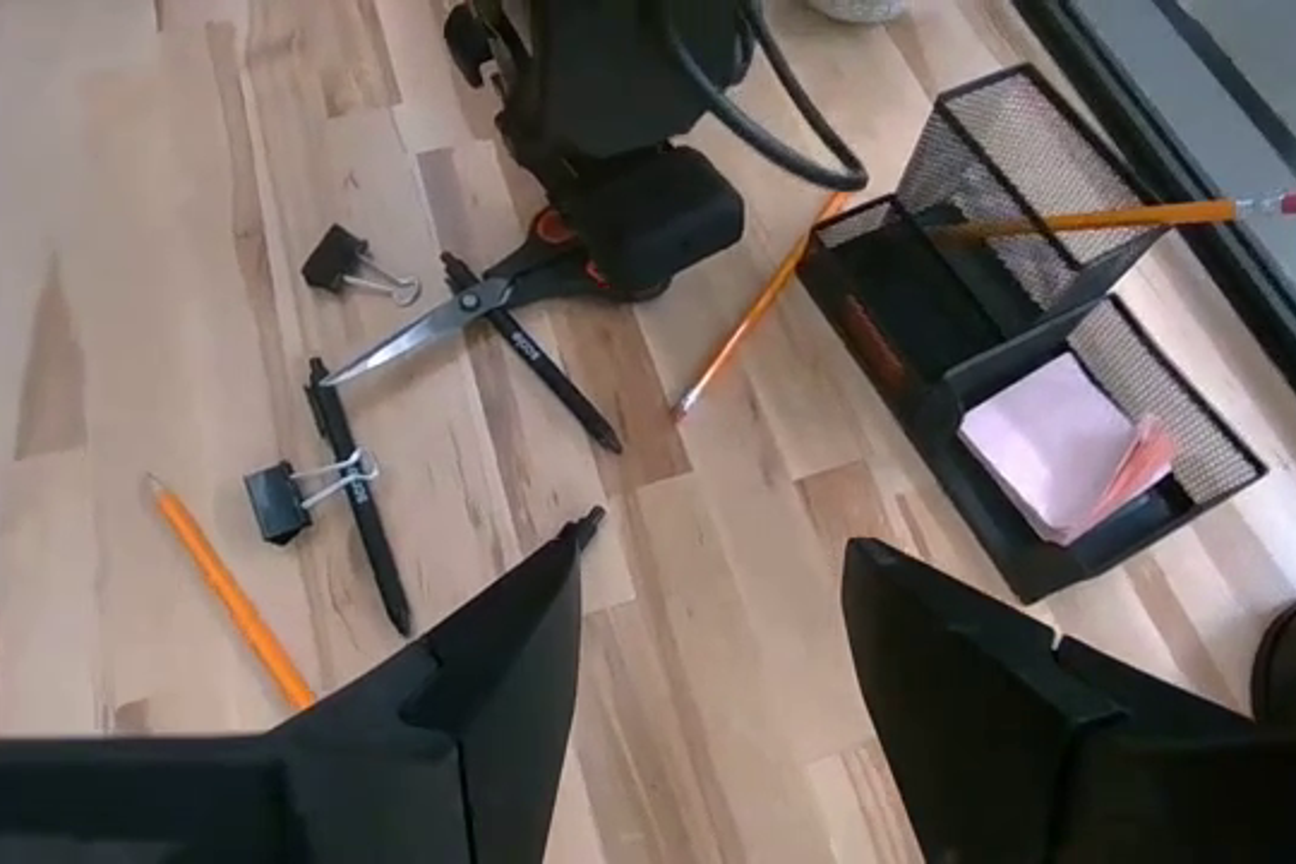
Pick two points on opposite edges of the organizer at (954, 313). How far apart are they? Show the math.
True span ≈ 20.8 cm
Edges: (915, 155), (1171, 529)
Apparent span = √((1171 − 915)² + (529 − 155)²) = 453 px
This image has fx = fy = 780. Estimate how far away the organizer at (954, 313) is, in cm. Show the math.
Distance = focal length × true span / apparent span = 780 × 20.8 / 453 = 35.8 cm
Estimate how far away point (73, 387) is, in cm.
36.8
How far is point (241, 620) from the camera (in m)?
0.327
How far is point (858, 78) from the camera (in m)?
0.478
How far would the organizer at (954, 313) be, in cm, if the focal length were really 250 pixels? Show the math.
Distance = focal length × true span / apparent span = 250 × 20.8 / 453 = 11.5 cm
